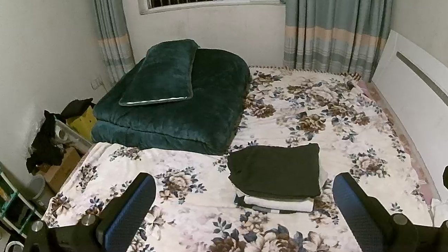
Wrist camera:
Find the distance between the dark garment at <262, 170> and the camera. Answer in centimetres. No need to be exact. 85 cm.
What would the dark garment at <262, 170> measure tip to tip in centimetres? No need to be exact. 37 cm.
